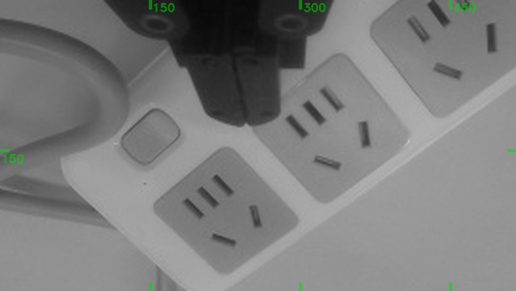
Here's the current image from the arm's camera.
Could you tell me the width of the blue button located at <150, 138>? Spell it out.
One centimetre.

